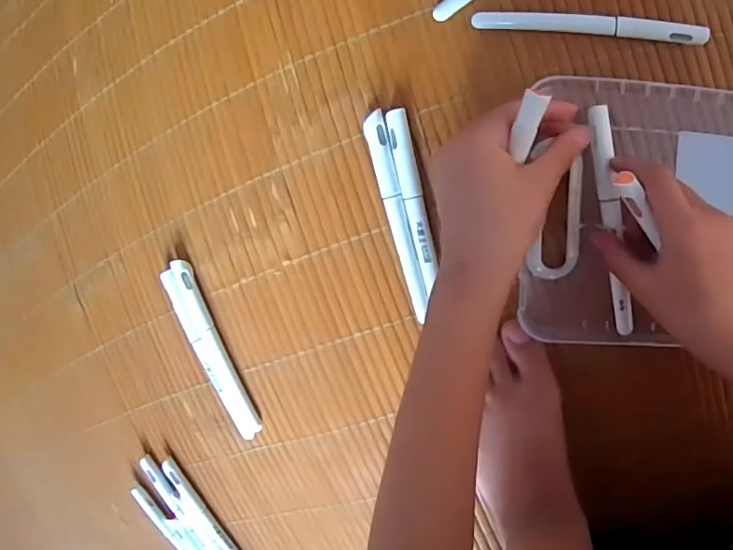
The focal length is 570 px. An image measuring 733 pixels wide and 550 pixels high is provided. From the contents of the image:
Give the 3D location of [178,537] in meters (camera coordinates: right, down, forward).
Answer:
(-0.190, 0.226, 0.471)

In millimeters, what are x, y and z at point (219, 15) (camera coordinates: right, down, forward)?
(-109, -170, 348)

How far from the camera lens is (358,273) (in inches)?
14.27

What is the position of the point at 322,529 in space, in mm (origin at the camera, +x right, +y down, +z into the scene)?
(-44, 194, 419)

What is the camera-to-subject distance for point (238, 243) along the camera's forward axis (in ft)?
1.25

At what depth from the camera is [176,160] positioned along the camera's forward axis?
0.38 metres

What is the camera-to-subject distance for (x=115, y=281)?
42.4cm

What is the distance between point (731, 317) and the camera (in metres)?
0.23

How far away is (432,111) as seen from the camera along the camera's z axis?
0.33 m

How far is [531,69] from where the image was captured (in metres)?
0.31

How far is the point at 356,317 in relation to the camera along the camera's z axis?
370mm

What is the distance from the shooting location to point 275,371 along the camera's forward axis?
39.7 cm

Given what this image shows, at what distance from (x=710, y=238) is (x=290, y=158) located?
0.25 m
